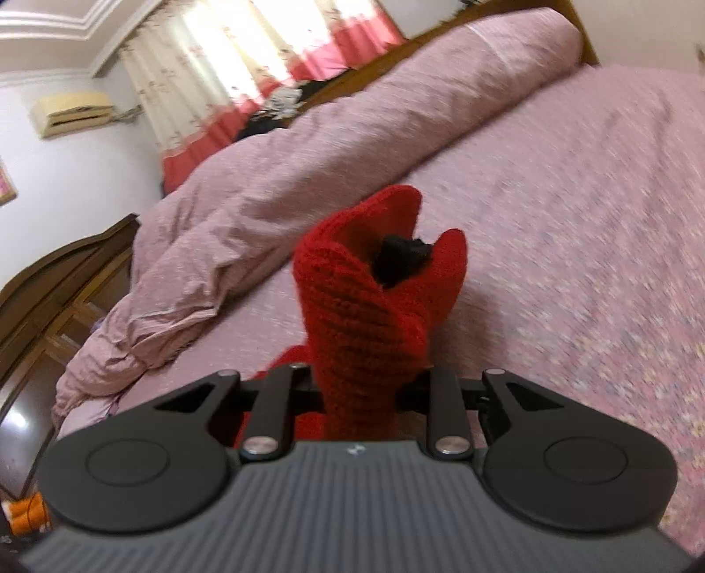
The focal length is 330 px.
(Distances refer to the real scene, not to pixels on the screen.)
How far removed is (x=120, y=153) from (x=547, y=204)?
285.0cm

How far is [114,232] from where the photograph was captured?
5.426 feet

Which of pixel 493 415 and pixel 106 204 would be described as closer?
pixel 493 415

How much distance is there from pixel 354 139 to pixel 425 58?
1.012 feet

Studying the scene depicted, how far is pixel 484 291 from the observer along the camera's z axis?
0.28m

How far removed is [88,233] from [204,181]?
1.17m

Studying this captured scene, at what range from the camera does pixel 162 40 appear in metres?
1.92

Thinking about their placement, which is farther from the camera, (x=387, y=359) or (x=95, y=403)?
(x=95, y=403)

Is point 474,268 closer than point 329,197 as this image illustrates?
Yes

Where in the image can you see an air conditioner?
(73, 113)

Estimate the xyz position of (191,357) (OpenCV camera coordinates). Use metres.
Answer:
(-0.348, 0.178, 0.610)

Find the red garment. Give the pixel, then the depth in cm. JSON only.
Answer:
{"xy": [357, 300], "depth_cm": 9.6}

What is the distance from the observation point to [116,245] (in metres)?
1.63

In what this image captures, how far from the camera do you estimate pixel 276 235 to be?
24.47 inches

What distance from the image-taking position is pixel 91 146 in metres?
1.72

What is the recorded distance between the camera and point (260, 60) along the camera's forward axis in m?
2.23

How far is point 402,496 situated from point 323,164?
0.60 metres

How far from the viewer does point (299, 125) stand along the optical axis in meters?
1.01

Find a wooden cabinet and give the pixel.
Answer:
(49, 309)

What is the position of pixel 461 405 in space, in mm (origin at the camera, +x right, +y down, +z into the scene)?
(25, 32, 72)
